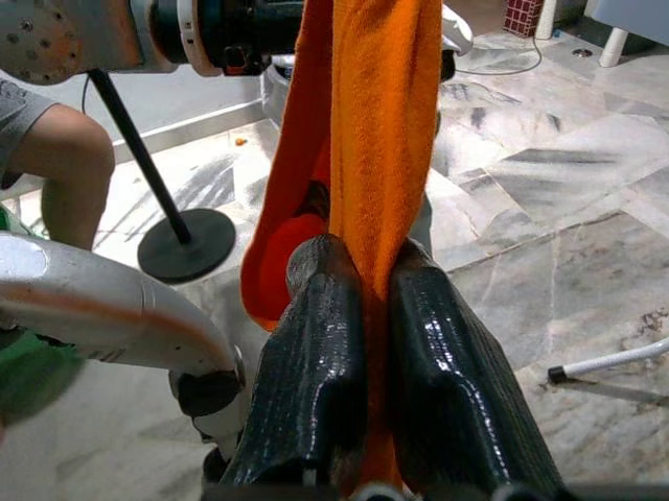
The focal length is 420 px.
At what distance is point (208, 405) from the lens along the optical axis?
1.738ft

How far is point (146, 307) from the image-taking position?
0.42 meters

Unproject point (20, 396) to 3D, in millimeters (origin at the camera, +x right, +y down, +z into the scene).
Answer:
(-724, 346, 982)

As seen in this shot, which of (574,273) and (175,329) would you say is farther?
(574,273)

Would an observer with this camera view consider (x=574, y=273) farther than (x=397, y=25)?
Yes

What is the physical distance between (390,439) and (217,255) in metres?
1.18

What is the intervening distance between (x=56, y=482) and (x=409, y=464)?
3.494 ft

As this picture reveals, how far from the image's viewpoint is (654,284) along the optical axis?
38.89 inches

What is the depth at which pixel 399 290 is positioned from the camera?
0.228 feet

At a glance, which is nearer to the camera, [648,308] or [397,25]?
[397,25]

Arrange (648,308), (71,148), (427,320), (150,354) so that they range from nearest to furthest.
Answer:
(427,320), (150,354), (71,148), (648,308)

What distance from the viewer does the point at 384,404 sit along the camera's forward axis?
7.0cm

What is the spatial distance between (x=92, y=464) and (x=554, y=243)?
1184 millimetres

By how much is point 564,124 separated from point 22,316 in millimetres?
1594

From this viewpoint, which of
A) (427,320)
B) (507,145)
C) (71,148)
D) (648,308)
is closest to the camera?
(427,320)

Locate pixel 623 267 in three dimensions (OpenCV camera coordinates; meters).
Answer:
(0.705, 0.051, 1.028)

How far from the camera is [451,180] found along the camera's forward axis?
4.328ft

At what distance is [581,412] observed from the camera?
0.82 metres

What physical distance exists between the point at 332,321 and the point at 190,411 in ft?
1.75

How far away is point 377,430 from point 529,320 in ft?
3.29

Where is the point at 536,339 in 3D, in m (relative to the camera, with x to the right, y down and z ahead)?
(0.446, 0.205, 0.931)

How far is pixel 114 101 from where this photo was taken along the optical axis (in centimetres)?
93.0

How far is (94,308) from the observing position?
38.3cm
